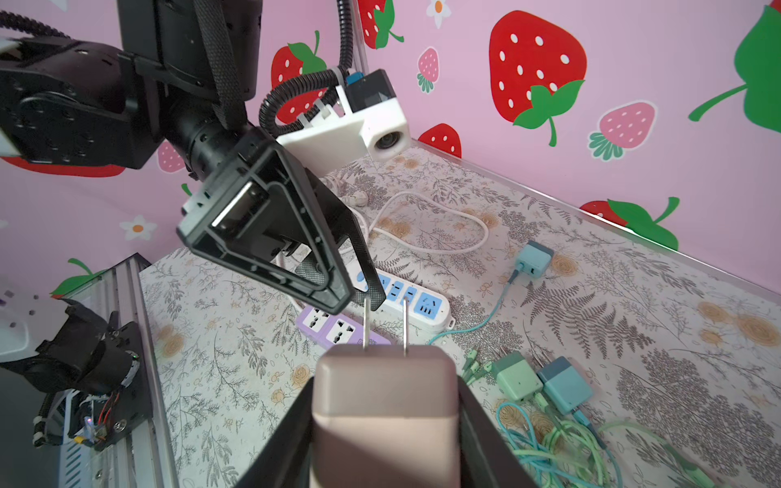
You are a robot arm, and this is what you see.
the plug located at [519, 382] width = 4.4 centimetres.
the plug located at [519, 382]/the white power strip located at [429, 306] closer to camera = The plug.
